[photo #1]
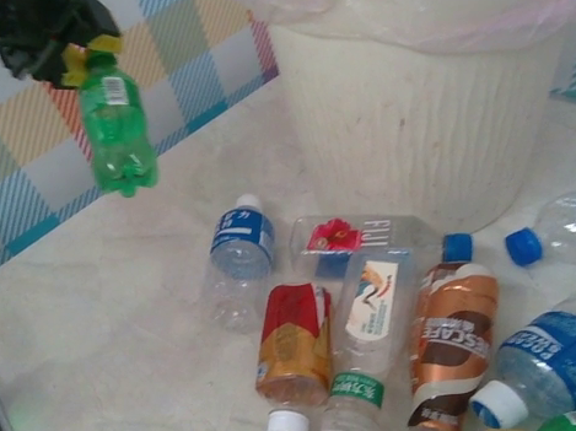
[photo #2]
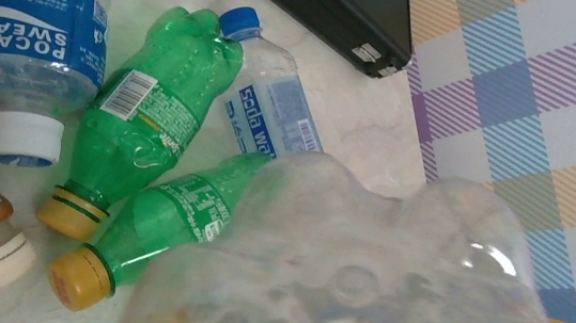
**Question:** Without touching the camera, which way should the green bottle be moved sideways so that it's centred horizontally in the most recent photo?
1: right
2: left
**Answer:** 1

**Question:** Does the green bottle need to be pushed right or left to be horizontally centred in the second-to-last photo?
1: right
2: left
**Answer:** 1

